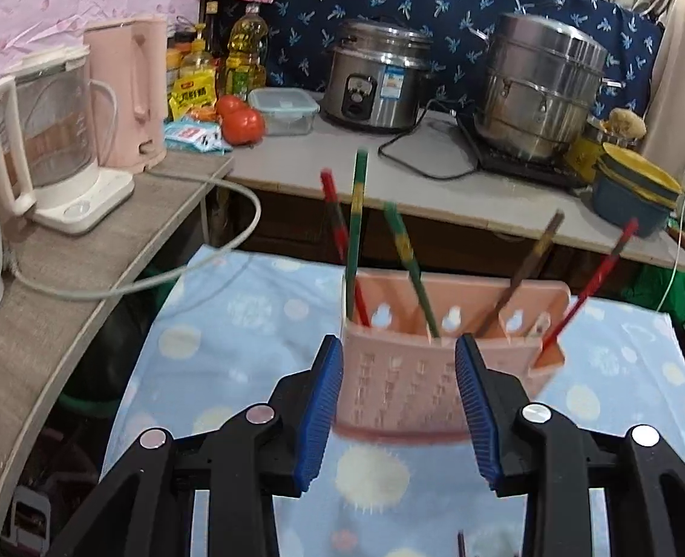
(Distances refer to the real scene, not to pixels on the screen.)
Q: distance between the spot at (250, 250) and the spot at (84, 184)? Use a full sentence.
The estimated distance from the spot at (84, 184) to the spot at (250, 250) is 0.450 m.
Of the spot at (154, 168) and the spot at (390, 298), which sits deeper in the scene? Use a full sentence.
Between the spot at (390, 298) and the spot at (154, 168), the one that lies farther from the camera is the spot at (154, 168).
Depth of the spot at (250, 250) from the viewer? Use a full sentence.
Relative to the camera, the spot at (250, 250) sits at a depth of 0.828 m.
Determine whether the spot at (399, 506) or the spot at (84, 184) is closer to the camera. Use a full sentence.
Looking at the spot at (399, 506) and the spot at (84, 184), what sits nearer the lens is the spot at (399, 506).
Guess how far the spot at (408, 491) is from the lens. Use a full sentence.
Measured from the camera, the spot at (408, 491) is 0.276 m away.
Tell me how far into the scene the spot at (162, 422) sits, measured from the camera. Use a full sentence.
Looking through the camera, the spot at (162, 422) is about 0.301 m away.
